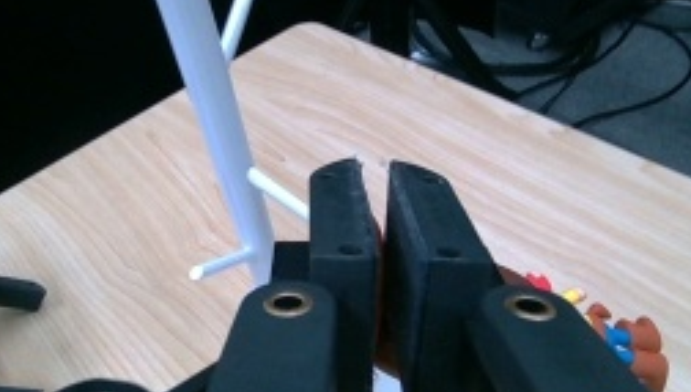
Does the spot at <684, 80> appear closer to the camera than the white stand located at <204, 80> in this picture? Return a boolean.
false

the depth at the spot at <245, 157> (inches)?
11.2 in

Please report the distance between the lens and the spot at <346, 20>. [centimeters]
145.7 cm

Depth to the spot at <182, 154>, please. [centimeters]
53.5 cm

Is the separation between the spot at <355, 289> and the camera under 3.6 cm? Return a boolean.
false

